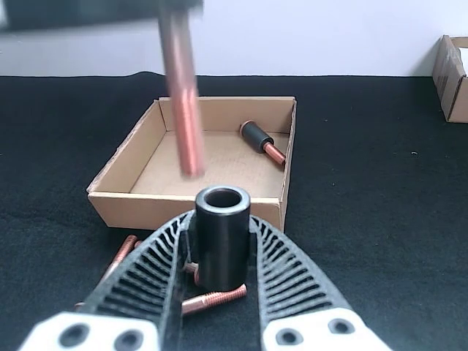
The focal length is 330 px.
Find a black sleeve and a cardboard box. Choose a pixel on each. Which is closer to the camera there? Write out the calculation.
Black sleeve: pixel (221, 245), depth ~ 11.5 cm
Cardboard box: pixel (186, 199), depth ~ 24.8 cm
Depths: 11.5 < 24.8
Closer to the camera: black sleeve
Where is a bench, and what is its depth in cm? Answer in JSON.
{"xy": [365, 219], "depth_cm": 27.2}
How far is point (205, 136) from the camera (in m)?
0.384
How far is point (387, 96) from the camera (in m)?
0.415
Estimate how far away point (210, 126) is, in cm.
38.7
